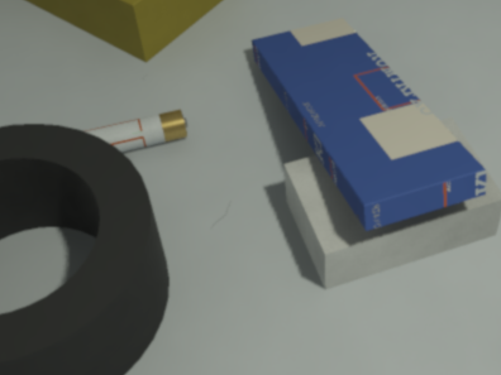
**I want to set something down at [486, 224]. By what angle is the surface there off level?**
About 90 degrees.

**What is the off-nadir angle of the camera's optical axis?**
About 40 degrees.

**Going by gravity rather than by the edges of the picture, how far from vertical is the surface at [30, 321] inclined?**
About 90 degrees.

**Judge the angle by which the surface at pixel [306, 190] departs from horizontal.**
About 0 degrees.

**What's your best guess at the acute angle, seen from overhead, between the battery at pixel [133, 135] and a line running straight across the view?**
About 15 degrees.

